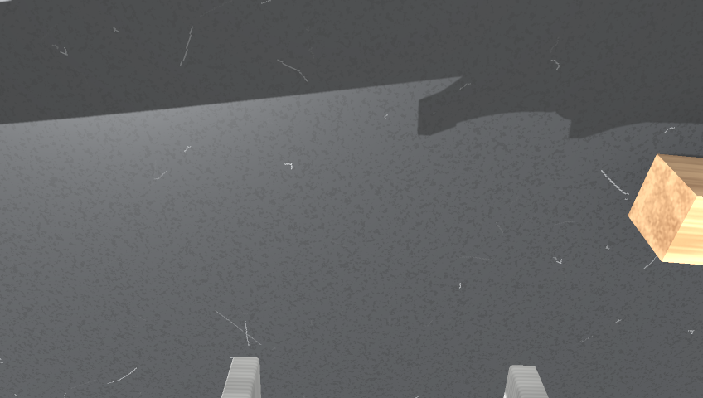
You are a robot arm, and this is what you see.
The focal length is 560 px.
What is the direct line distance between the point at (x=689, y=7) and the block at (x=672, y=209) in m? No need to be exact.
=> 0.09
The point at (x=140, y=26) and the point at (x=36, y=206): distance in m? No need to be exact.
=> 0.11
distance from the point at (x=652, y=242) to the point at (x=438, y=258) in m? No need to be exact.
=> 0.10
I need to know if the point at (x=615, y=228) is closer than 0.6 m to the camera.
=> Yes
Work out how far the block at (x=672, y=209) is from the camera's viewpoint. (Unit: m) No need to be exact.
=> 0.25
